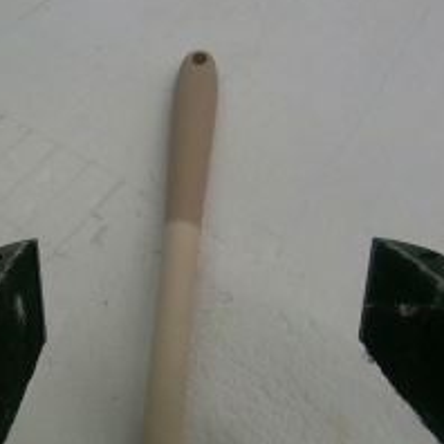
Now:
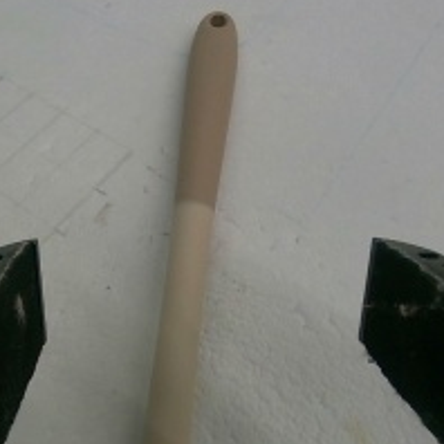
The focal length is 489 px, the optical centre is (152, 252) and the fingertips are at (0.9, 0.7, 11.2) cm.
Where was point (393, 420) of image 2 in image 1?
[372, 413]
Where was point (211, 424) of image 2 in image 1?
[205, 423]
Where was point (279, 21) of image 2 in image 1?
[255, 57]
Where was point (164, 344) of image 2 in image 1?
[158, 349]
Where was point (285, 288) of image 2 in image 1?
[269, 297]
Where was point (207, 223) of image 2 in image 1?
[194, 240]
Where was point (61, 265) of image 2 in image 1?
[62, 284]
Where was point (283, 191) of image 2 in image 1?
[264, 209]
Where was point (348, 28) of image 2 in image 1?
[319, 61]
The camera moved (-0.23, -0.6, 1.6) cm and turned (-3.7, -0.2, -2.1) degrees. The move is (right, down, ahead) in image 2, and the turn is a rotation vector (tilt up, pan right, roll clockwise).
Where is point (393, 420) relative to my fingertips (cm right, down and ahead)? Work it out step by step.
Same point in image 1: (372, 413)
Lens distortion: small
Corrected for the turn = (372, 413) rotated by (3.7, 0.2, 2.1) degrees = (364, 387)
Parallax in y = 387 − 420 = -33 px
Pixels from centre = 387 − 252 = 135 px
Depth = (focal length × move down − pixels from centre × move ahead) / parallax = (489 × (-0.6) − 135 × 1.6) / (-33) = (-293.4 − 216) / (-33) = -509.4 / (-33) = 15.4 cm
Right of the camera = (x − centre x) × depth / focal length = (393 − 152) × 15.4 / 489 = 7.6 cm
Down from the camera = (y − centre y) × depth / focal length = (420 − 252) × 15.4 / 489 = 5.3 cm
Offset = (right, down, depth) − fingertips = (7.6, 5.3, 15.4) − (0.9, 0.7, 11.2) = (6.7, 4.6, 4.2) cm
Is that point where the fingertips would close? no
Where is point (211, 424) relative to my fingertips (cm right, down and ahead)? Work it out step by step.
Same point in image 1: (205, 423)
Lens distortion: small
Corrected for the turn = (205, 423) rotated by (3.7, 0.2, 2.1) degrees = (200, 390)
Parallax in y = 390 − 424 = -34 px
Pixels from centre = 390 − 252 = 138 px
Depth = (focal length × move down − pixels from centre × move ahead) / parallax = (489 × (-0.6) − 138 × 1.6) / (-34) = (-293.4 − 220.8) / (-34) = -514.2 / (-34) = 15.1 cm
Right of the camera = (x − centre x) × depth / focal length = (211 − 152) × 15.1 / 489 = 1.8 cm
Down from the camera = (y − centre y) × depth / focal length = (424 − 252) × 15.1 / 489 = 5.3 cm
Offset = (right, down, depth) − fingertips = (1.8, 5.3, 15.1) − (0.9, 0.7, 11.2) = (0.9, 4.6, 3.9) cm
Is that point where the fingertips would close? no
